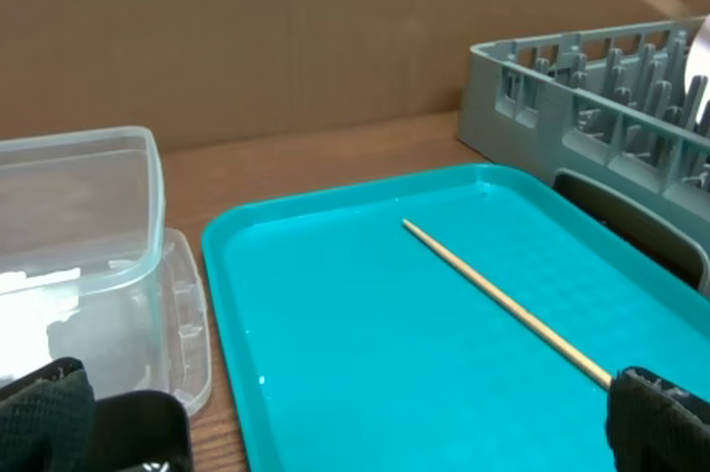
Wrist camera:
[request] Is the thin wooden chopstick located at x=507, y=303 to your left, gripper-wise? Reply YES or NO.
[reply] NO
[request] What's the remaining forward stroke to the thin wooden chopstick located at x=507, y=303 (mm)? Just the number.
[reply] 229
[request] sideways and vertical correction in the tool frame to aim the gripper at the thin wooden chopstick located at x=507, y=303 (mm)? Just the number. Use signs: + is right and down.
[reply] 106, 154
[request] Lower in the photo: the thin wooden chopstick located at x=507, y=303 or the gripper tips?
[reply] the gripper tips
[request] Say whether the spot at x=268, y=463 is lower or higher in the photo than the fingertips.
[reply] lower
